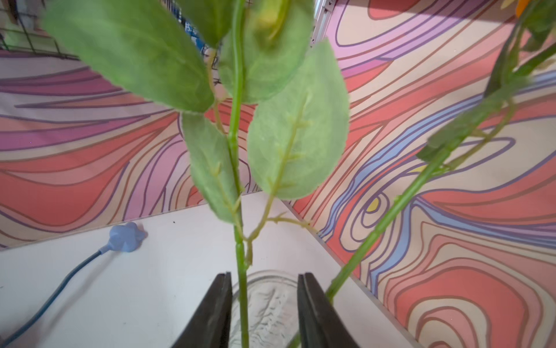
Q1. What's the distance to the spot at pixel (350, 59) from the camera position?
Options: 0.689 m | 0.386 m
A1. 0.386 m

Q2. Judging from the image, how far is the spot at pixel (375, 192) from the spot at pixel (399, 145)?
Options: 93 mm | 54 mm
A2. 93 mm

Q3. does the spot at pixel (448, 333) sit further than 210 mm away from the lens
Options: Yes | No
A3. Yes

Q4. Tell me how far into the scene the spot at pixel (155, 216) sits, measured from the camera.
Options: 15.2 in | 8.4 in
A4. 15.2 in

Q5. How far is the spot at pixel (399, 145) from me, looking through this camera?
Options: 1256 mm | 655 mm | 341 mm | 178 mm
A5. 341 mm

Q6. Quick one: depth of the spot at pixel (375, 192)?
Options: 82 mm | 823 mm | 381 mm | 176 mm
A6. 381 mm

